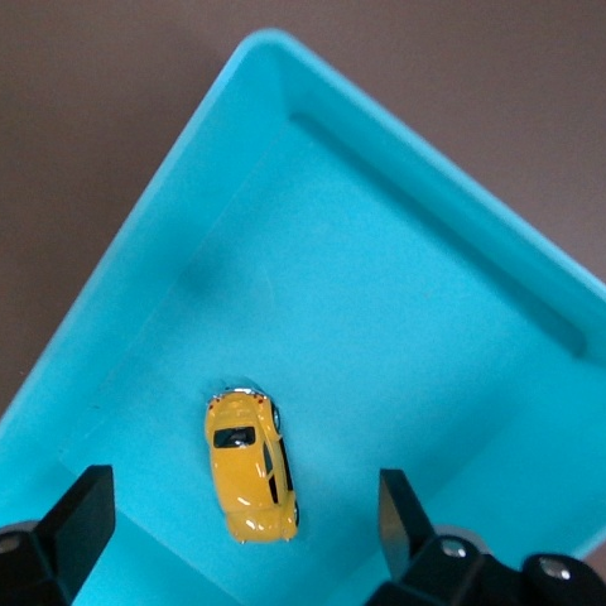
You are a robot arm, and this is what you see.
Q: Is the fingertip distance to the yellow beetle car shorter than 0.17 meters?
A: Yep.
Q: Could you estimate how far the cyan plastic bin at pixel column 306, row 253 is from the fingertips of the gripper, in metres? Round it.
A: The fingertips are 0.17 meters from the cyan plastic bin.
